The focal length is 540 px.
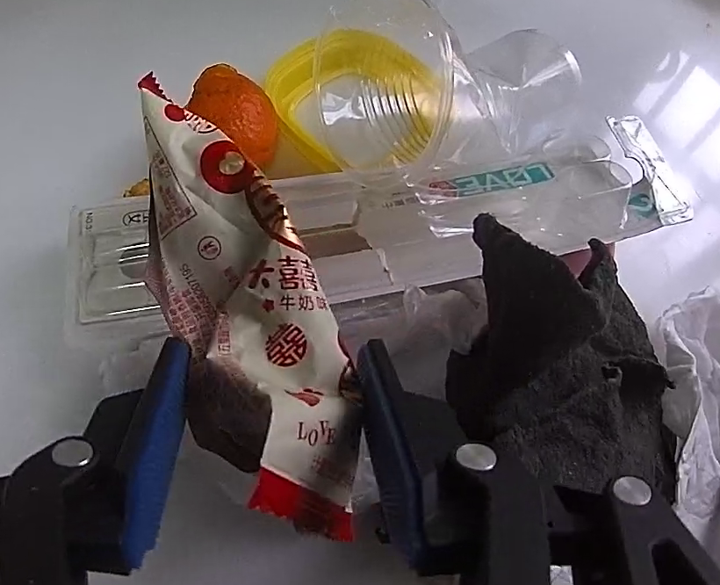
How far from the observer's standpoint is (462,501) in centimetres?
7.9

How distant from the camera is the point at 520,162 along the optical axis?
8.00 inches

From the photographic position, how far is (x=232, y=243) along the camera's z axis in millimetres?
130

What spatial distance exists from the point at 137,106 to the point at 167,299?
0.117 meters

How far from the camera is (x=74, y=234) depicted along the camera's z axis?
16.4 centimetres

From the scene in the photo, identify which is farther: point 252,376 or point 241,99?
point 241,99

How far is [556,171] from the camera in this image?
7.82 inches

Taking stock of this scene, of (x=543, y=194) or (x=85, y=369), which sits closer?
(x=85, y=369)

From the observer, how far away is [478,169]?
0.198 m

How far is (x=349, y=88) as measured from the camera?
21.7 centimetres

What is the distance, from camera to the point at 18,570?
0.051 metres

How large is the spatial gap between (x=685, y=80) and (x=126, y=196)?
1.124 feet

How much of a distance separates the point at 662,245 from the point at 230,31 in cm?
23.5

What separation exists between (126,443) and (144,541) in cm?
1.8

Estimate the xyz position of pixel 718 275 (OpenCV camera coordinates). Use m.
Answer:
(0.187, -0.001, 0.233)

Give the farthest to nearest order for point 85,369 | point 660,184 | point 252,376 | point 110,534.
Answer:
1. point 660,184
2. point 85,369
3. point 252,376
4. point 110,534

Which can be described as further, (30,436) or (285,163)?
(285,163)

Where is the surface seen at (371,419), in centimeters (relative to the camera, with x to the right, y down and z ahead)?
(0.3, 2.6, 10.7)

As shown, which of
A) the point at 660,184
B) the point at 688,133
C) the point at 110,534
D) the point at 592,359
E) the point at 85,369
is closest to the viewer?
the point at 110,534

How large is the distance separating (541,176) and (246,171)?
0.121 metres

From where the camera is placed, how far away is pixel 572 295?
12.8 centimetres

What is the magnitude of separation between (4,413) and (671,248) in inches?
11.43

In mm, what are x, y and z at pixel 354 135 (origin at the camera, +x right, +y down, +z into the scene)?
(-2, -64, 213)
